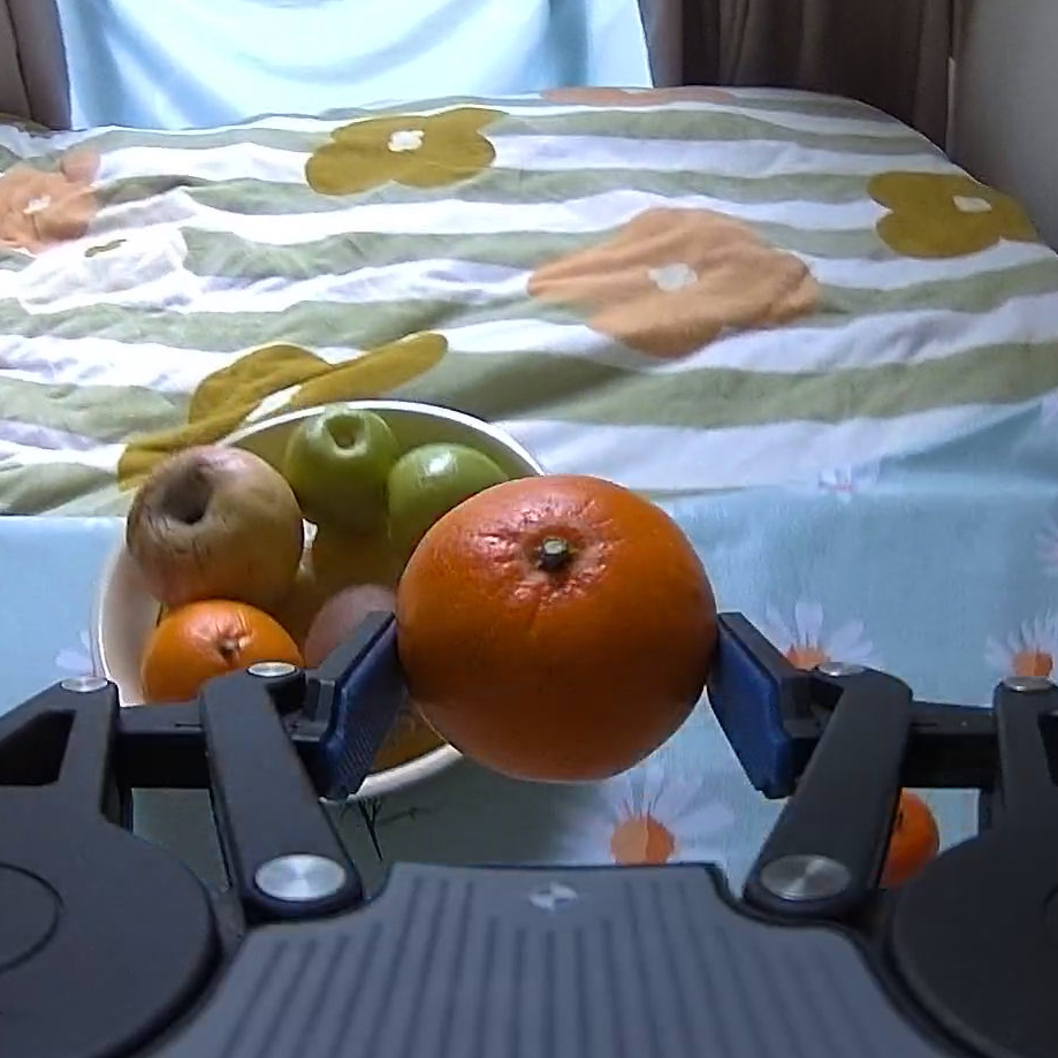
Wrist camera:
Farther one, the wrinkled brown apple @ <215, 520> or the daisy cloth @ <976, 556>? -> The daisy cloth
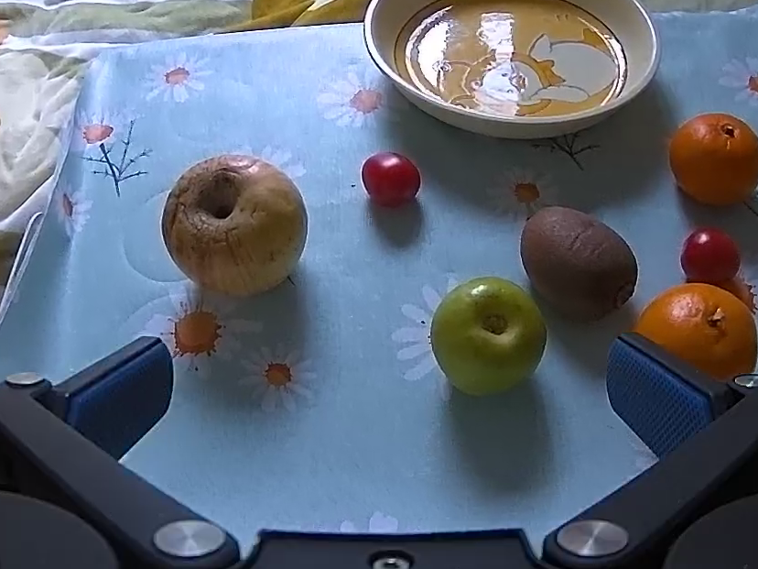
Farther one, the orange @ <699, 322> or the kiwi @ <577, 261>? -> The kiwi
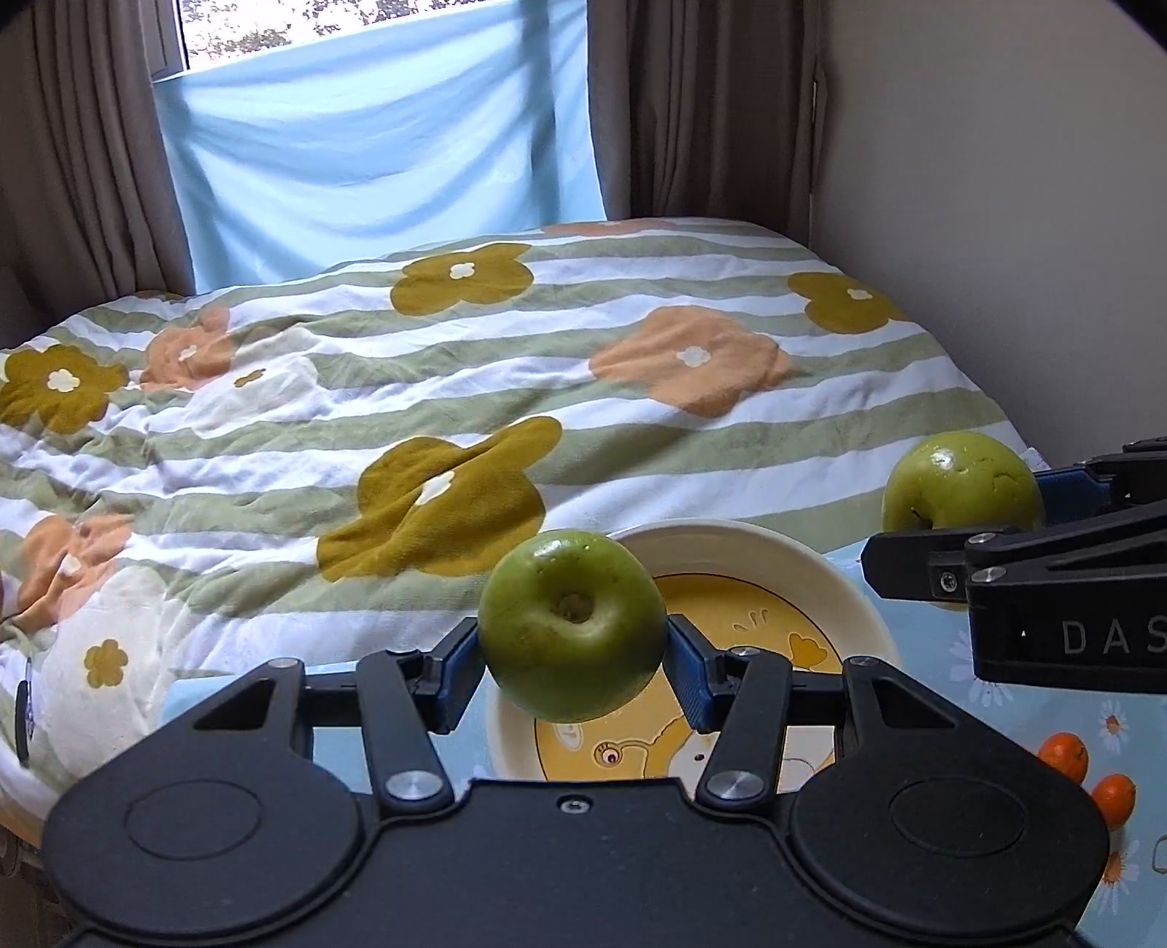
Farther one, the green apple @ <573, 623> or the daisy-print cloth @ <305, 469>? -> The daisy-print cloth
